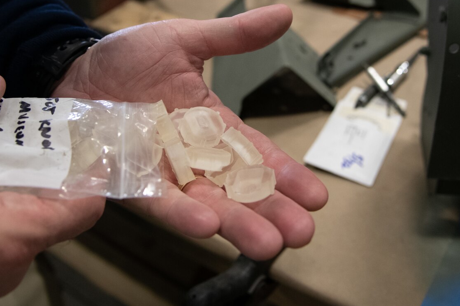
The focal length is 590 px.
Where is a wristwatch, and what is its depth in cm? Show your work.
Pixel: (56, 64)
Edges: (30, 89), (94, 37)
Size in pixels = √((94 - 30)² + (89 - 37)²) = 82 px
Actual size ≈ 5.4 cm
Distance = focal length · actual size / size in pixels = 590 · 5.4 / 82 = 38.9 cm
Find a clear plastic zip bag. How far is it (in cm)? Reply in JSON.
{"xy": [66, 147], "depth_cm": 33.7}
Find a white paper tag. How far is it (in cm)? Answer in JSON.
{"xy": [19, 142], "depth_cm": 32.7}
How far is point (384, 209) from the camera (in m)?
0.448
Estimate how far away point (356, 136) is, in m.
0.509
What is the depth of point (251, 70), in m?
0.532
